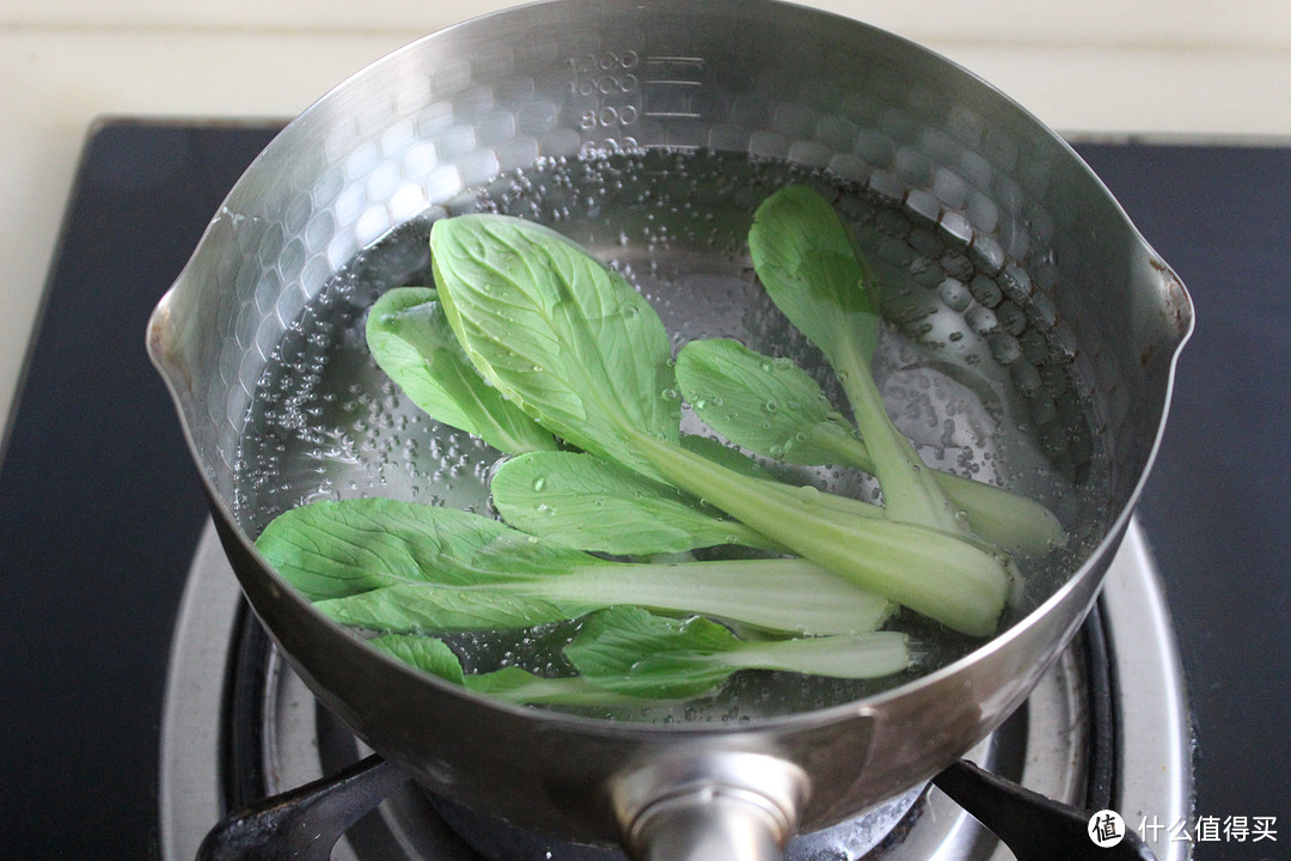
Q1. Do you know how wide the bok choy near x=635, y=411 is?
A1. 4.8 cm

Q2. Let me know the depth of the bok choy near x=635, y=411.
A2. 34.5 cm

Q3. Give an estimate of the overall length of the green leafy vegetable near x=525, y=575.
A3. 11.6 cm

